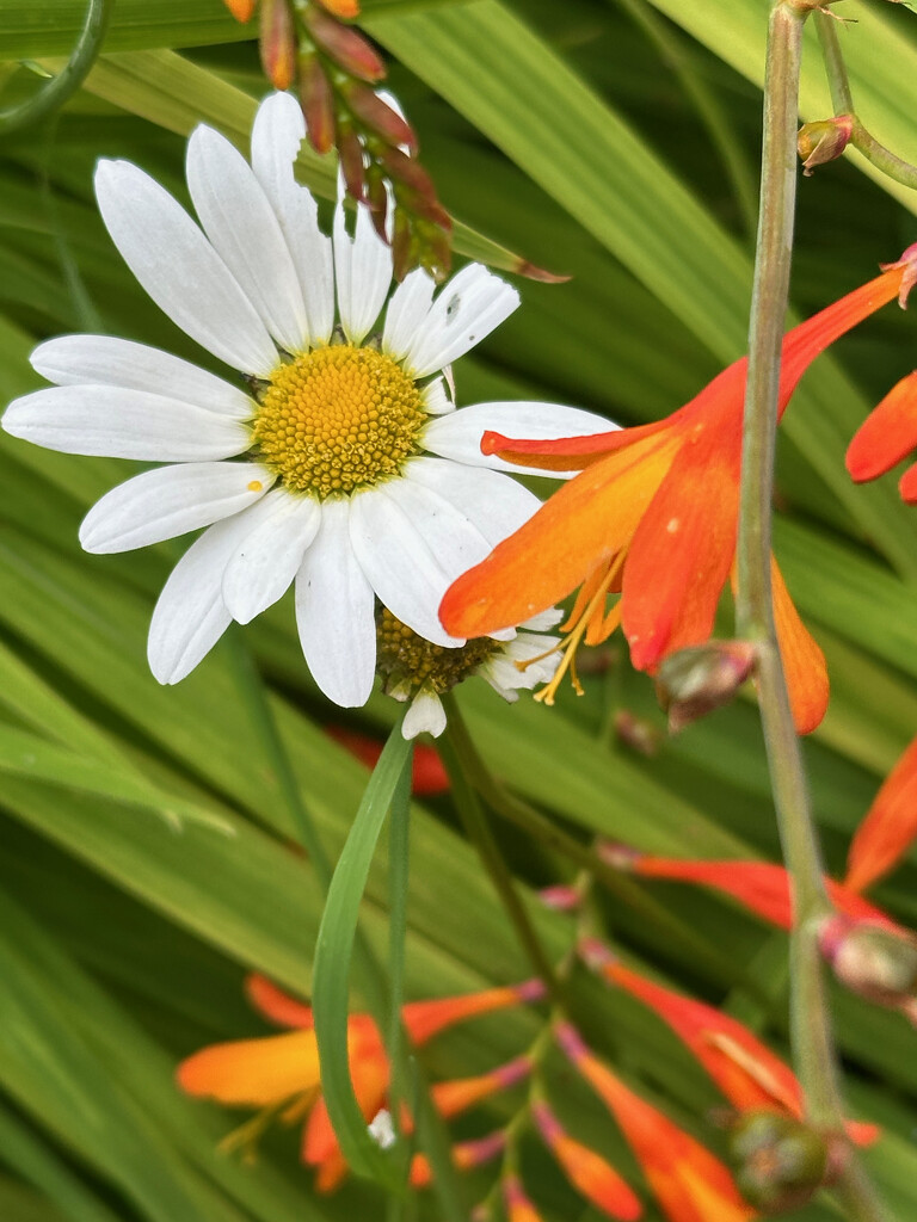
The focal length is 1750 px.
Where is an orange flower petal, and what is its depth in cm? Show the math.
Pixel: (684, 545)
Endpoints: (646, 667), (739, 403)
Size in pixels = √((739 - 646)² + (667 - 403)²) = 280 px
Physical size ≈ 2.3 cm
Depth = focal length · physical size / size in pixels = 1750 · 2.3 / 280 = 14.4 cm
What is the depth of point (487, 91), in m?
0.22
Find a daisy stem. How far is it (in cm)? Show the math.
Pixel: (491, 846)
Endpoints: (444, 697), (557, 1003)
Size in pixels = √((557 - 444)² + (1003 - 697)²) = 326 px
Physical size ≈ 3.1 cm
Depth = focal length · physical size / size in pixels = 1750 · 3.1 / 326 = 16.6 cm
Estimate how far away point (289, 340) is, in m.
0.16
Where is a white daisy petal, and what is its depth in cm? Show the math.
Pixel: (294, 208)
Endpoints: (266, 98), (325, 343)
Size in pixels = √((325 - 266)² + (343 - 98)²) = 252 px
Physical size ≈ 2.2 cm
Depth = focal length · physical size / size in pixels = 1750 · 2.2 / 252 = 15.3 cm
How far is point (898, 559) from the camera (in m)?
0.25
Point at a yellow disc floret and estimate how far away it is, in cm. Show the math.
Pixel: (338, 420)
Endpoints: (256, 444), (420, 396)
Size in pixels = √((420 - 256)² + (444 - 396)²) = 171 px
Physical size ≈ 1.5 cm
Depth = focal length · physical size / size in pixels = 1750 · 1.5 / 171 = 15.4 cm
